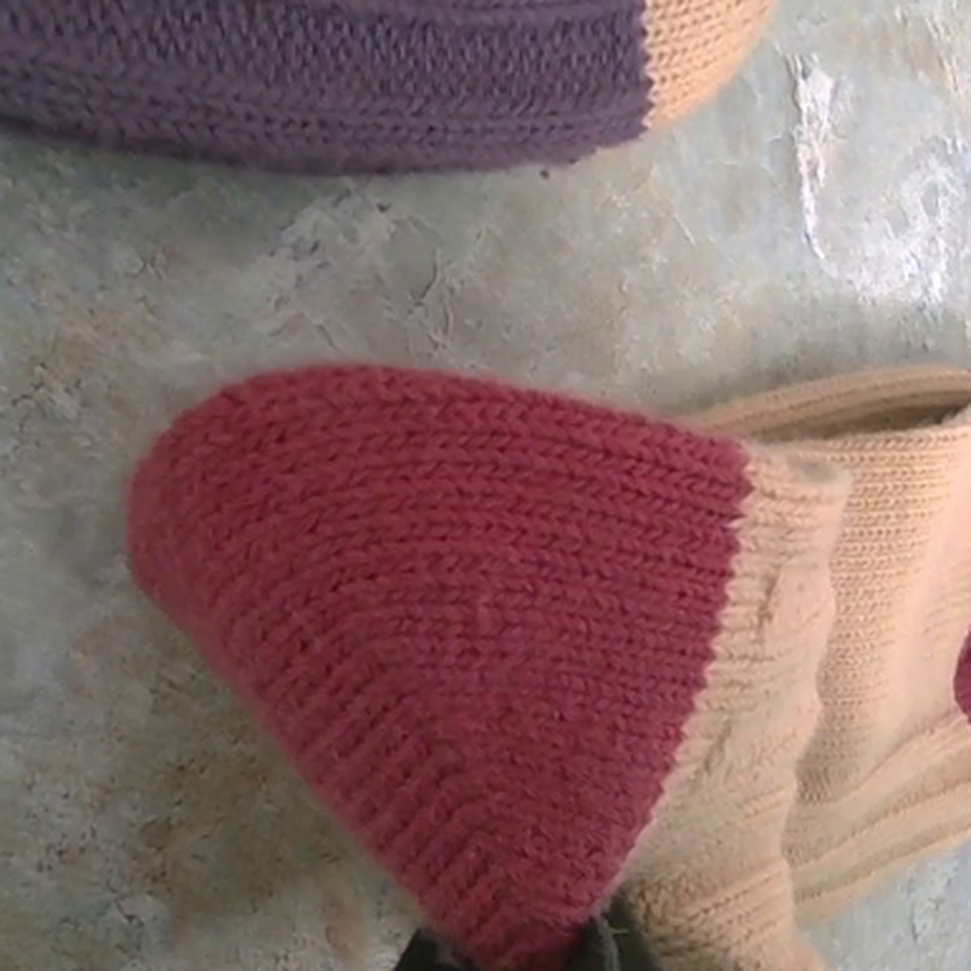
> From the camera's view, which side of the dark purple sock at (213, 61) should you push, right or left, to slide it away from the beige sock at (894, 742)? Format: JSON
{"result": "right"}
> If the camera image is displayed rotated a half-turn, which side, right or left, would the beige sock at (894, 742) be on relative to the dark purple sock at (213, 61)? Format: JSON
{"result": "left"}
> With image rows numbered from the top starting at zero, is the row number of the dark purple sock at (213, 61) larger than that of the beige sock at (894, 742)? Format: JSON
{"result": "no"}
